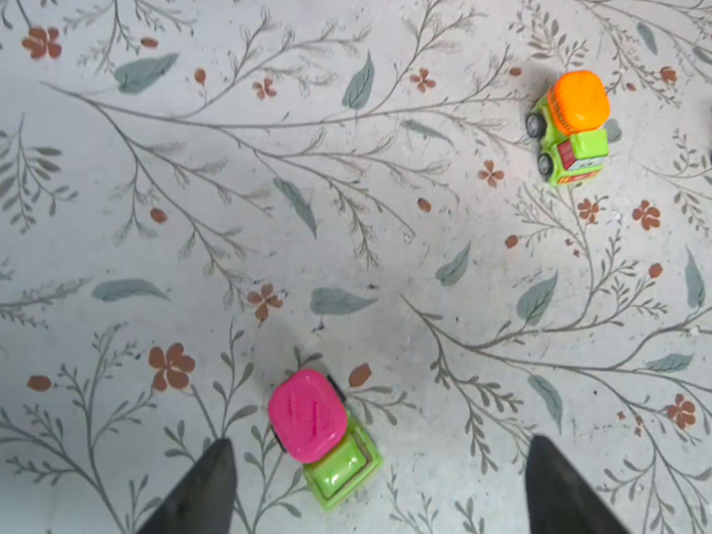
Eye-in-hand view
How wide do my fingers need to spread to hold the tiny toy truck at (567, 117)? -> About 0.041m.
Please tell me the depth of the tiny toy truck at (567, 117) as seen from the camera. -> About 0.226m.
